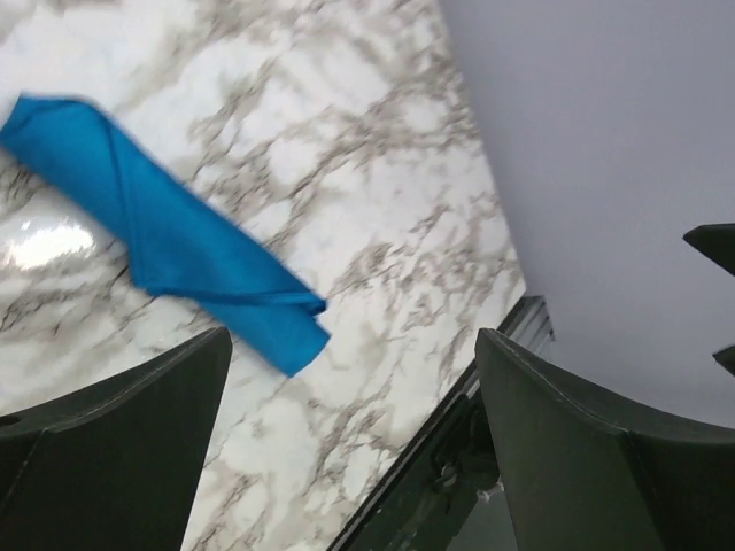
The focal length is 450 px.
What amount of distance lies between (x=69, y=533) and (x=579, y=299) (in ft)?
2.625

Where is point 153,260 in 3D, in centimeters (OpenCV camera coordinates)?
(-14.7, -1.4, 30.2)

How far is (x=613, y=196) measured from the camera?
2.173ft

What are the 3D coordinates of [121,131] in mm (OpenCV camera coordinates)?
(-162, -97, 289)

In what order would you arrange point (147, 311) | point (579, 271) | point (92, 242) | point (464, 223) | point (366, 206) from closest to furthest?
point (92, 242) < point (147, 311) < point (366, 206) < point (464, 223) < point (579, 271)

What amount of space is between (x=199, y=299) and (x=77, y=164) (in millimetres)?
115

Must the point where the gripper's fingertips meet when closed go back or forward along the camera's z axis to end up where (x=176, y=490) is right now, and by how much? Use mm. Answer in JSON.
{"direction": "back", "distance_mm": 41}

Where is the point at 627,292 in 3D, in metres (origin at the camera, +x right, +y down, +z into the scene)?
(0.410, 0.018, 0.712)

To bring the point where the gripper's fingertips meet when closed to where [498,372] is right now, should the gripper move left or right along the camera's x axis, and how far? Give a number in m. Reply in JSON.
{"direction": "right", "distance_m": 0.042}

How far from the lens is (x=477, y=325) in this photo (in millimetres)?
646

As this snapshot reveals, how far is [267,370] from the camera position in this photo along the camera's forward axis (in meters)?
0.385

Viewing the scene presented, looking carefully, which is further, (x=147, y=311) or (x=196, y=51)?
(x=196, y=51)

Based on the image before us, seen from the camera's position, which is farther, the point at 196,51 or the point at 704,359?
the point at 704,359

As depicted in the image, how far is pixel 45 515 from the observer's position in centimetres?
6.6

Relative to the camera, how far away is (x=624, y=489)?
6.3 cm

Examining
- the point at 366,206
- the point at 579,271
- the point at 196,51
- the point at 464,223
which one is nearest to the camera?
the point at 196,51

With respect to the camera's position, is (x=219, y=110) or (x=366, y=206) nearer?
(x=219, y=110)

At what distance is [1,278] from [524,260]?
71.3 cm

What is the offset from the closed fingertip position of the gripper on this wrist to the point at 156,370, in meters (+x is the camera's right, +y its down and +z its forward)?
(-0.043, 0.002, -0.046)

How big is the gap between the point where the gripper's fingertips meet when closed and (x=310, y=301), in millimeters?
233

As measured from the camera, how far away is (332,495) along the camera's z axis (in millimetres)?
423

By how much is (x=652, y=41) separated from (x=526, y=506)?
2.178 ft

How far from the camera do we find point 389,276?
516mm

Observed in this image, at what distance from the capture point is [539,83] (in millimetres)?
652

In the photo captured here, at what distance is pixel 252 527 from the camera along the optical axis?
360mm

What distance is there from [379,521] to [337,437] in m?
0.111

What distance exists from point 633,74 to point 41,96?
25.71 inches
